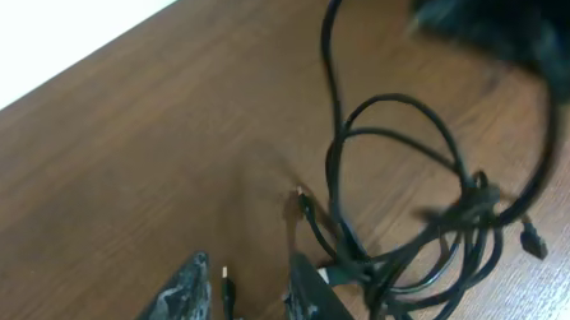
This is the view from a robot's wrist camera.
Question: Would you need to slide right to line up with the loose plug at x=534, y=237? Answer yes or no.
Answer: yes

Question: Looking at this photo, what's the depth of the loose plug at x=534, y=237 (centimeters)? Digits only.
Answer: 39.1

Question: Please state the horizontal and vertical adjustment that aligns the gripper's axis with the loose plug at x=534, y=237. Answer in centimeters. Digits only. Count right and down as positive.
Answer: 26.6, 19.5

